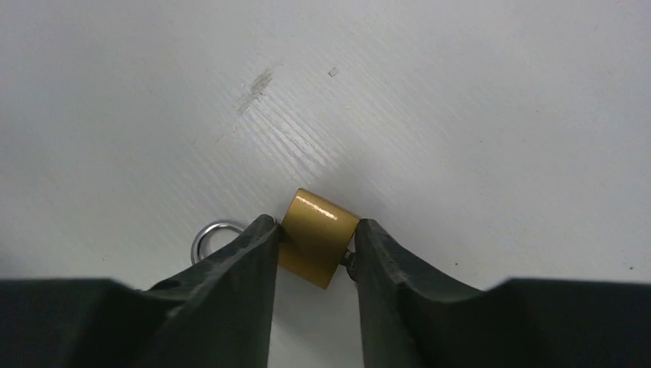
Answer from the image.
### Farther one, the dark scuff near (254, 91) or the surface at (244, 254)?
The dark scuff near (254, 91)

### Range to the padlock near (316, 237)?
5.5 in

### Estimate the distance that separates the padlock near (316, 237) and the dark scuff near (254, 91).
3.0 in

